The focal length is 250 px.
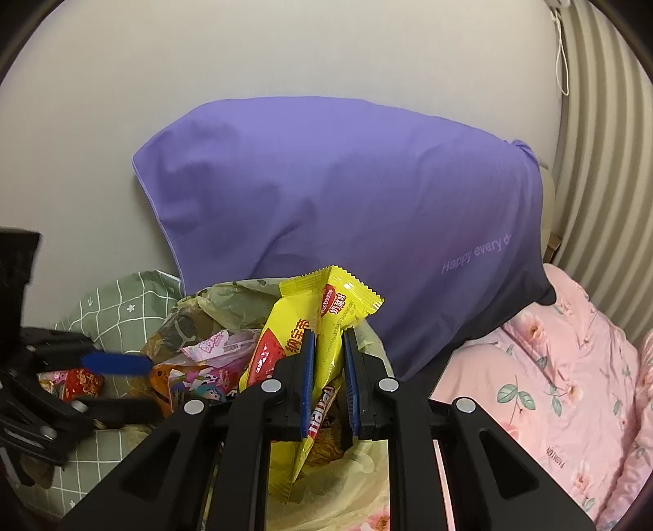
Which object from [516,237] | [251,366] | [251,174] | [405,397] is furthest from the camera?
[516,237]

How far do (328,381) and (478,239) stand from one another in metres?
0.503

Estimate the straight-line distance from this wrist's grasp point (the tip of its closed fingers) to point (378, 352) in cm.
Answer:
4.7

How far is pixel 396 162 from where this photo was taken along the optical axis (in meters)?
0.312

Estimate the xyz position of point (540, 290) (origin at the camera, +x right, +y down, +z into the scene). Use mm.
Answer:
(743, 54, 644)

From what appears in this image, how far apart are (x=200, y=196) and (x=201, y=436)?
0.896 ft

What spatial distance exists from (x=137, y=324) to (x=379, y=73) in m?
0.565

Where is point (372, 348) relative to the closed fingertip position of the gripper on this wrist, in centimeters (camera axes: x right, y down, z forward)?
(2.9, 1.2, 3.1)

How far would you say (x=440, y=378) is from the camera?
440 mm

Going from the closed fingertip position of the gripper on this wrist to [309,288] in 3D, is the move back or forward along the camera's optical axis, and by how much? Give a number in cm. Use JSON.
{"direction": "forward", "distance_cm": 2.1}

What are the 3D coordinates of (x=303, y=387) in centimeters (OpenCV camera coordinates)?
(-0.8, 3.8, 7.8)

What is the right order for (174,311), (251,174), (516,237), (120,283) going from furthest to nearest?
(516,237)
(120,283)
(251,174)
(174,311)

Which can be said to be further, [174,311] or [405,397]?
[174,311]

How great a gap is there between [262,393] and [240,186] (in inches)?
9.40

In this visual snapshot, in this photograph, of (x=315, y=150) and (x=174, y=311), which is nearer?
(x=174, y=311)

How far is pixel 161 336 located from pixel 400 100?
536 millimetres

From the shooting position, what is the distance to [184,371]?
6.72 inches

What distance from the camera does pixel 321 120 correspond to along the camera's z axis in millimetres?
285

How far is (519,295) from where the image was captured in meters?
0.637

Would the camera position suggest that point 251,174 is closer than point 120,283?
Yes

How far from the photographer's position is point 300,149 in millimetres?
265

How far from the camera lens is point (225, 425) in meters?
0.062

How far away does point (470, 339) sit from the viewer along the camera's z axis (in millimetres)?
589

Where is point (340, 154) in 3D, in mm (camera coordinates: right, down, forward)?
(16, -144, 279)

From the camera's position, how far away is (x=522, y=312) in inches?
23.65

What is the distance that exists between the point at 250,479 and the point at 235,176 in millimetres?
275

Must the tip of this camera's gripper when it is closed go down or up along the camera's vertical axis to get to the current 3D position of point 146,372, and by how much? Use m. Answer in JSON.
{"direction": "down", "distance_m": 0.036}
